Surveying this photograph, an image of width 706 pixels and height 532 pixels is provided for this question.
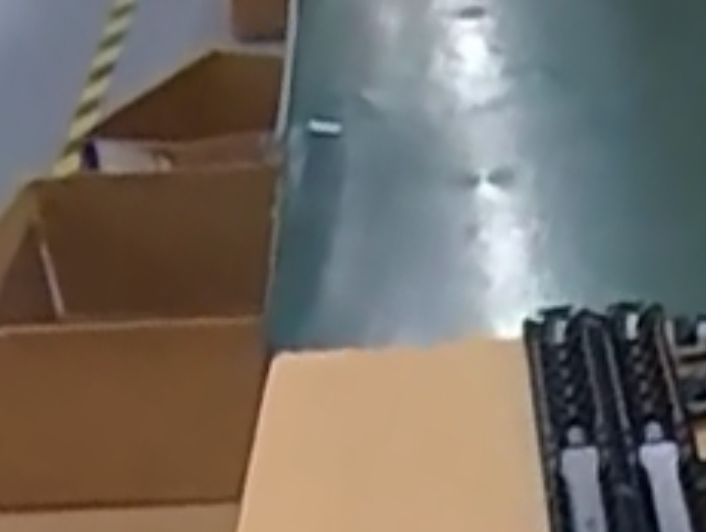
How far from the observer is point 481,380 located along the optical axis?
62.5 centimetres

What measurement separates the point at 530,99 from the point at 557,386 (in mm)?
1642

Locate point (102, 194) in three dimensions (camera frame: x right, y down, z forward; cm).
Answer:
(-23.7, -6.7, 164.4)

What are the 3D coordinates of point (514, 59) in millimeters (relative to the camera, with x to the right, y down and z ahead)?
(208, -264, 2220)

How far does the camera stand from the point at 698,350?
61.3 centimetres

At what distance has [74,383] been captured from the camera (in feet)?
4.49

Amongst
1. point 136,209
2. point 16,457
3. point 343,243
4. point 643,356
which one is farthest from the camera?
point 136,209

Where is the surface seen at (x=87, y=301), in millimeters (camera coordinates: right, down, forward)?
(-241, 32, 1573)

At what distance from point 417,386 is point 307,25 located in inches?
19.37

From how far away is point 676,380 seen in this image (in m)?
0.59

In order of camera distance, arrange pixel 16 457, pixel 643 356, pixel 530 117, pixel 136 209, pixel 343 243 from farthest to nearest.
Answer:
pixel 530 117 > pixel 136 209 > pixel 16 457 > pixel 343 243 > pixel 643 356

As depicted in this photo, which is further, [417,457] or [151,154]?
[151,154]

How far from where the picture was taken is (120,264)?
1586mm

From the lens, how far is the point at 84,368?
4.463 feet

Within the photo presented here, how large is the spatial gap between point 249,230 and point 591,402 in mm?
939

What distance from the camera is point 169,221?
1580mm

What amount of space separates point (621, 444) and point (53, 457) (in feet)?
2.88

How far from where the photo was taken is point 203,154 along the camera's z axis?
172.1cm

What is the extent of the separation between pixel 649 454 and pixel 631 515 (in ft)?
0.12

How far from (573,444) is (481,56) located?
1.74 m

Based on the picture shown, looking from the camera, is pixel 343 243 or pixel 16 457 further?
pixel 16 457

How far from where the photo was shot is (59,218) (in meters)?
1.65
